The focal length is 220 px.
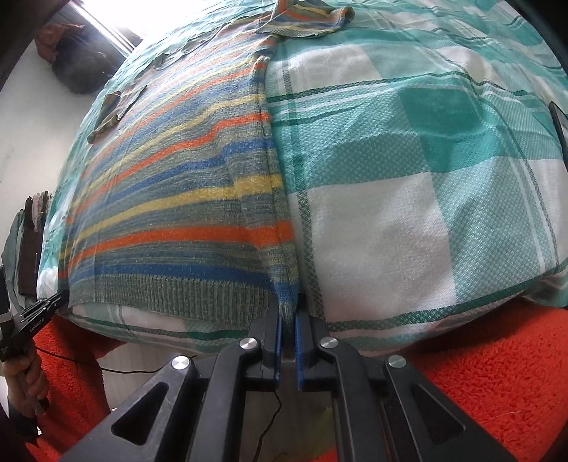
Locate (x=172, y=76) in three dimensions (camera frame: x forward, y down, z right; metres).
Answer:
(0.240, -0.273, -0.186)

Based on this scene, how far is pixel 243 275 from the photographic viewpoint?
12.2 centimetres

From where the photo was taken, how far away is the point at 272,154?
0.405 ft

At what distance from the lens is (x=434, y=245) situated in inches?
3.64

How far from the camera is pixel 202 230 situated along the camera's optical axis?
130 millimetres

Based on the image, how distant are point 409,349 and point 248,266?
0.11 metres

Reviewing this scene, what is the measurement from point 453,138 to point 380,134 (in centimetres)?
5.4

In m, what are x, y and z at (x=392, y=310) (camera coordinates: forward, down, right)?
(0.098, 0.033, 0.054)

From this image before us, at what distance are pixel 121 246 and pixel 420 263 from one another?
22.1 cm

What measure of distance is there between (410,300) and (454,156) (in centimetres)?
9.2

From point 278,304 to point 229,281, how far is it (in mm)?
34

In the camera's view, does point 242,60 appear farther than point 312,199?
Yes

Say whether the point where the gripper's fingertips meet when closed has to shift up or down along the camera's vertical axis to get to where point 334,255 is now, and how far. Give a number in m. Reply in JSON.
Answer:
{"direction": "up", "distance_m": 0.031}

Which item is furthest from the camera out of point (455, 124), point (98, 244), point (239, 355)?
point (98, 244)

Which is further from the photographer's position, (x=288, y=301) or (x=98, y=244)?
(x=98, y=244)

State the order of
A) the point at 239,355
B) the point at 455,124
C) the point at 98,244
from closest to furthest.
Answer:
1. the point at 239,355
2. the point at 455,124
3. the point at 98,244

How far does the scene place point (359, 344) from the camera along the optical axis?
10.7 cm

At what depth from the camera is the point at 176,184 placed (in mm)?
146

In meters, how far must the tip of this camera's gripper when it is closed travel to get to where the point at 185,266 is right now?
0.07

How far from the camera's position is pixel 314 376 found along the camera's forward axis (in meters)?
0.07

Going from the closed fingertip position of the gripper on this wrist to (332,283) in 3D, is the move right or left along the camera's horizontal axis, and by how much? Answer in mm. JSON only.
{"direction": "right", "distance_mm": 21}

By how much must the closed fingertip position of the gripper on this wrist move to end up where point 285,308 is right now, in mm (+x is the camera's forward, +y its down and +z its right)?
(-28, -6, -1)

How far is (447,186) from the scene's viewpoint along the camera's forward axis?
0.310 feet

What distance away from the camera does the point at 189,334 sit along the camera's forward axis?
131 mm

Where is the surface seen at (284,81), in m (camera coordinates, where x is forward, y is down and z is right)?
(0.146, -0.136, -0.001)

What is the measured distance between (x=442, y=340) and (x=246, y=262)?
12.9 cm

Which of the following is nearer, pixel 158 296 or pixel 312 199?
pixel 312 199
